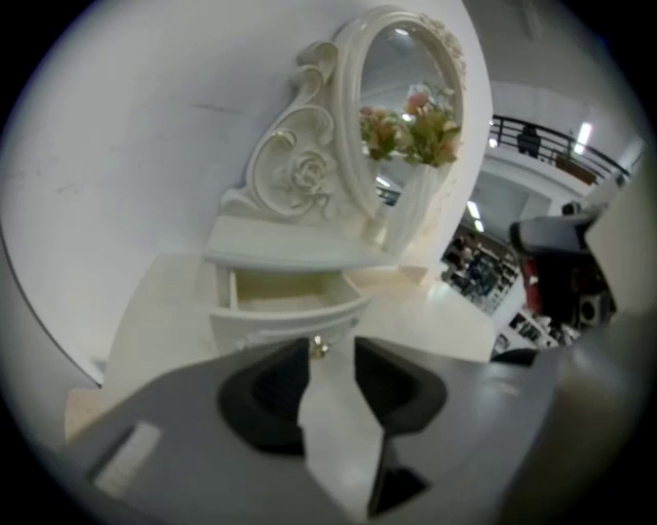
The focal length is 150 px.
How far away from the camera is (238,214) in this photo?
8.46 inches

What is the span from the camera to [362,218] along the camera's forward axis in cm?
34.9

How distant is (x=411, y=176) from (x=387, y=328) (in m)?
0.31

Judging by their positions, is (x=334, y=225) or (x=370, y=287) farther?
(x=370, y=287)

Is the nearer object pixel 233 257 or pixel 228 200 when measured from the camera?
pixel 233 257

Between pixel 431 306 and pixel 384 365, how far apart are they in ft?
1.37

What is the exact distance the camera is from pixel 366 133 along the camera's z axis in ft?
1.00

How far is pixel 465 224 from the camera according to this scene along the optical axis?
13.258 ft

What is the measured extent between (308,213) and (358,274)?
0.20 meters

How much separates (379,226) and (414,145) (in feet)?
0.65

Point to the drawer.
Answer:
(283, 318)

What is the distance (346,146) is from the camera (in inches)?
8.88

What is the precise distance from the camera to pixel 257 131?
7.34 inches

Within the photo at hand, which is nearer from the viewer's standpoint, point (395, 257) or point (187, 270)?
point (187, 270)

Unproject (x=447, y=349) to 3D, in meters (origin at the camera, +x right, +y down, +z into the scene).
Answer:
(0.233, 0.171, 0.240)

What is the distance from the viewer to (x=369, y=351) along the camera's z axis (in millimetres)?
76

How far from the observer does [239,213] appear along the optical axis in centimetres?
21.4

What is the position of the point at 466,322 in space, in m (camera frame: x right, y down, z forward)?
(0.420, 0.181, 0.365)
